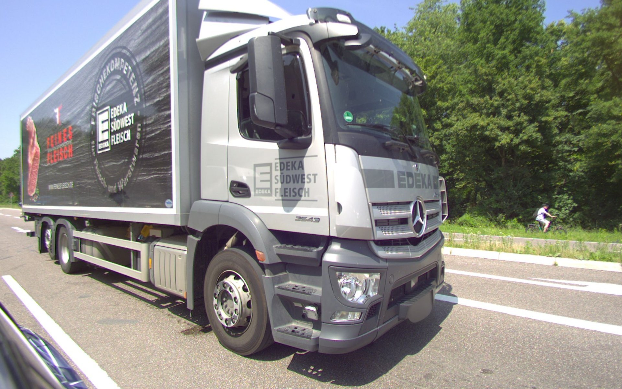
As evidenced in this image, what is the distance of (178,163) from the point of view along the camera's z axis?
3.62 meters

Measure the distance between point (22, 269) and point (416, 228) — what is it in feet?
26.9

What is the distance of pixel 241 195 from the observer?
9.77 feet

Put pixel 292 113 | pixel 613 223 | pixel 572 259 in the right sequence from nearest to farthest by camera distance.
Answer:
1. pixel 292 113
2. pixel 572 259
3. pixel 613 223

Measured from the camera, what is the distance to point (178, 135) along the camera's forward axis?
145 inches

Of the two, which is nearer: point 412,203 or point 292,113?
point 412,203

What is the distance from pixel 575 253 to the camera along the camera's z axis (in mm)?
6767

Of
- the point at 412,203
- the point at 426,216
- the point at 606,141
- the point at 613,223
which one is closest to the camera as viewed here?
the point at 412,203

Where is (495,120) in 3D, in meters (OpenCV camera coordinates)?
(10.90, -4.09, 18.58)

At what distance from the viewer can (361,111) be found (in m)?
2.36

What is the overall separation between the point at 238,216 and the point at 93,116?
3685mm

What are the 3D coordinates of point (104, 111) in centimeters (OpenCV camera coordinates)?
(-295, -116, 471)

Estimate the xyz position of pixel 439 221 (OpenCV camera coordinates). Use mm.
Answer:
(1370, 284, 3329)

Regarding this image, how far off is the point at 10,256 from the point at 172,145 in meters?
8.62

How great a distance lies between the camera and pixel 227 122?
3.12 meters

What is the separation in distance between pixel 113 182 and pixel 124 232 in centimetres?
164

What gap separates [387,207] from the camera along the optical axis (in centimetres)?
253

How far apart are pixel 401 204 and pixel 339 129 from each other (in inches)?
32.4

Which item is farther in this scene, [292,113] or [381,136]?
[292,113]

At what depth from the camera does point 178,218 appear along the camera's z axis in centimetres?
340

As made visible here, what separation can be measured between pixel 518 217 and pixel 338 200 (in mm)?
23702

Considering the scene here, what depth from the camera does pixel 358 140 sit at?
245 centimetres

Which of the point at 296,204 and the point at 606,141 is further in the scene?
the point at 606,141
